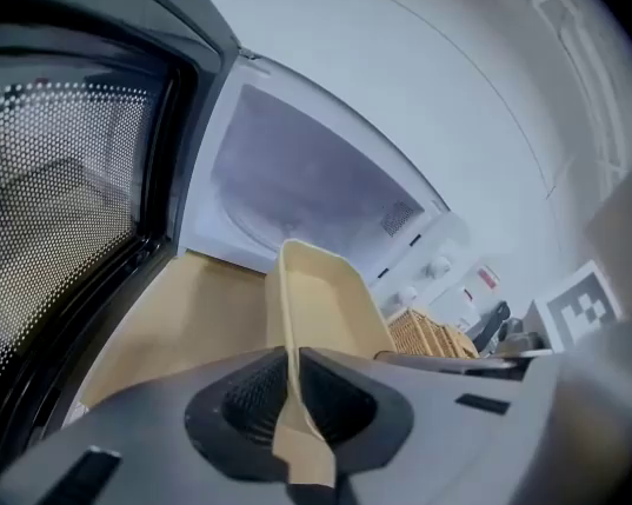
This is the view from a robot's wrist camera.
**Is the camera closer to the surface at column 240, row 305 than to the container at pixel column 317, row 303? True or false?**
false

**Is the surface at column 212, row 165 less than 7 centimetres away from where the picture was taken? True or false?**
false

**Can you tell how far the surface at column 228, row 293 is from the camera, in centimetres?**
It's 21.8 centimetres away.

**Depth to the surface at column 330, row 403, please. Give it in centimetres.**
It's about 7.3 centimetres away.

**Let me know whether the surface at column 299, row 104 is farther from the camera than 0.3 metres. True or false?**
false

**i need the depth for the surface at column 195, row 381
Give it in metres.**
Looks like 0.051 metres.

